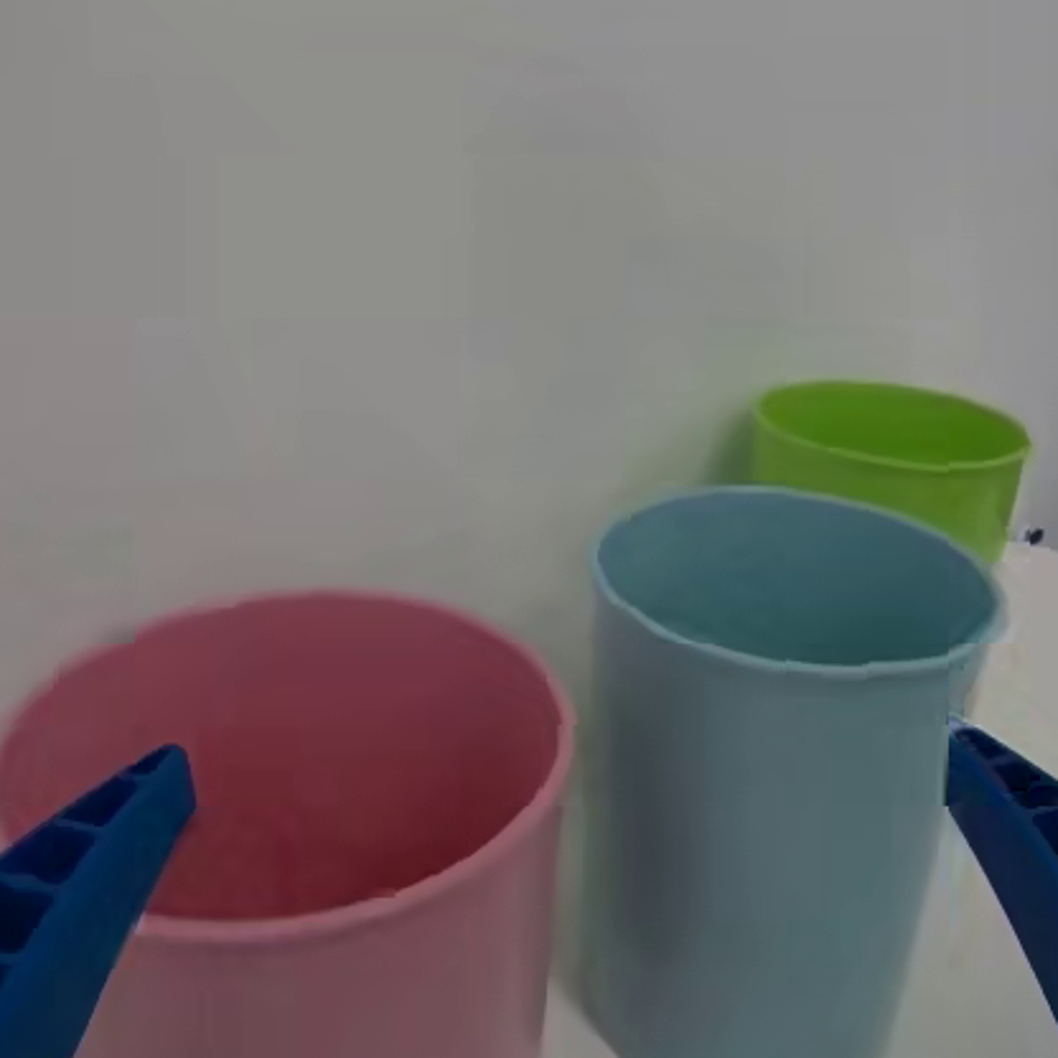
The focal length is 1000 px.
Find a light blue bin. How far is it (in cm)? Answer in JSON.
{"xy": [766, 771], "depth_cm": 35.5}
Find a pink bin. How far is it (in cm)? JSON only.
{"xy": [339, 1016], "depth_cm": 23.8}
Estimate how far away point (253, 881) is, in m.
0.386
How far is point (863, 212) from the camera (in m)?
0.647
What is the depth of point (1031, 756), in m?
0.674
